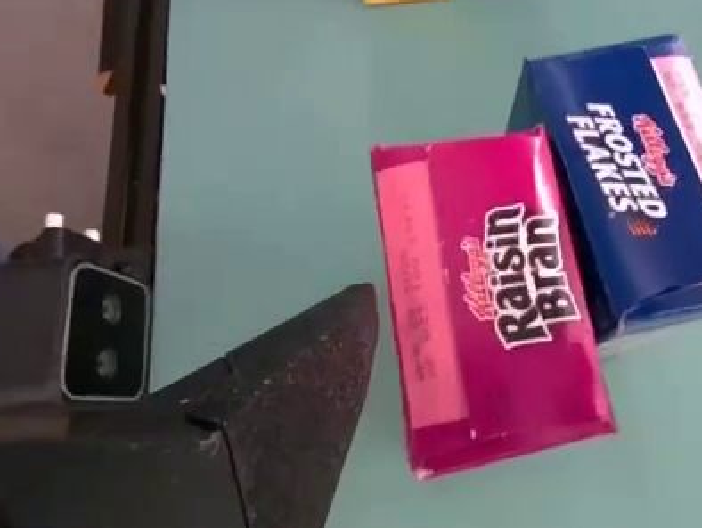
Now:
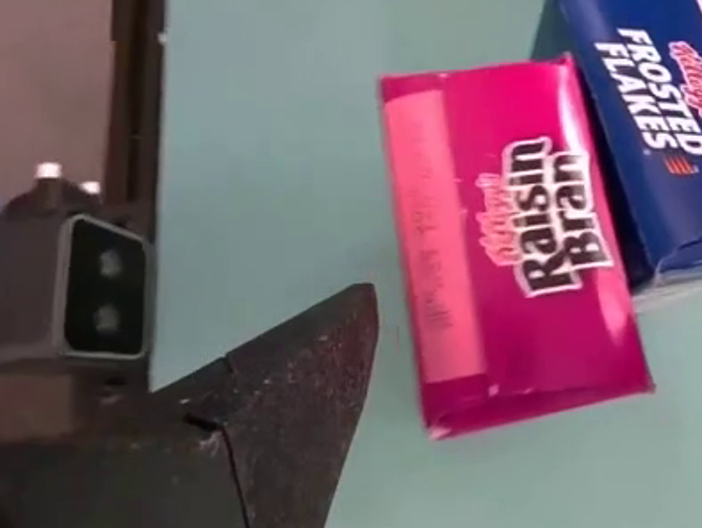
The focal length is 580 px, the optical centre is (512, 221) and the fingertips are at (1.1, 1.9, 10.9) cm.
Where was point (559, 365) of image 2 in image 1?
[532, 410]
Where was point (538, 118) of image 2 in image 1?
[515, 186]
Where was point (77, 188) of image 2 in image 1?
[79, 236]
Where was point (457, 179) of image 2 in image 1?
[441, 242]
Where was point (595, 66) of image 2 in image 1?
[566, 137]
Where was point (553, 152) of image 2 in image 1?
[527, 217]
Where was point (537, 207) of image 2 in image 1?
[512, 267]
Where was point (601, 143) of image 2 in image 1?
[571, 206]
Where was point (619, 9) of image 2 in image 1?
[587, 85]
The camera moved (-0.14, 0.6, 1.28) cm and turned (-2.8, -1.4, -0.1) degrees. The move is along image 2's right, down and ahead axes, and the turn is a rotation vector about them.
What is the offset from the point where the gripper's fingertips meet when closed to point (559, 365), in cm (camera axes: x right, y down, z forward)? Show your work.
In image 1: (532, 410)
Lens distortion: small
With the camera's turn undone = (532, 410) rotated by (2.8, 1.4, 0.1) degrees = (546, 379)
Shift in y = 379 - 365 = 14 px
Pixels from centre = 379 - 221 = 158 px
Depth = (focal length * move down - pixels from centre * move ahead) / shift = (580 * 0.6 - 158 * 1.28) / 14 = (348 - 202.24) / 14 = 145.76 / 14 = 10.4 cm
Right of the camera = (x - centre x) * depth / focal length = (559 - 512) * 10.4 / 580 = 0.8 cm
Down from the camera = (y - centre y) * depth / focal length = (365 - 221) * 10.4 / 580 = 2.6 cm
From the fingertips = (right, down, depth) - fingertips = (0.8, 2.6, 10.4) - (1.1, 1.9, 10.9) = (-0.3, 0.7, -0.5) cm
Between the fingers? yes
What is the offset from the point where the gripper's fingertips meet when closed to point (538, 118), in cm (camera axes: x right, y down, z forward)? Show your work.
In image 1: (515, 186)
Lens distortion: small
With the camera's turn undone = (515, 186) rotated by (2.8, 1.4, 0.1) degrees = (529, 157)
Shift in y = 157 - 118 = 39 px
Pixels from centre = 157 - 221 = -64 px
Depth = (focal length * move down - pixels from centre * move ahead) / shift = (580 * 0.6 - (-64) * 1.28) / 39 = (348 - (-81.92)) / 39 = 429.92 / 39 = 11.0 cm
Right of the camera = (x - centre x) * depth / focal length = (538 - 512) * 11.0 / 580 = 0.5 cm
Down from the camera = (y - centre y) * depth / focal length = (118 - 221) * 11.0 / 580 = -2.0 cm
From the fingertips = (right, down, depth) - fingertips = (0.5, -2.0, 11.0) - (1.1, 1.9, 10.9) = (-0.6, -3.9, 0.1) cm
Between the fingers? no
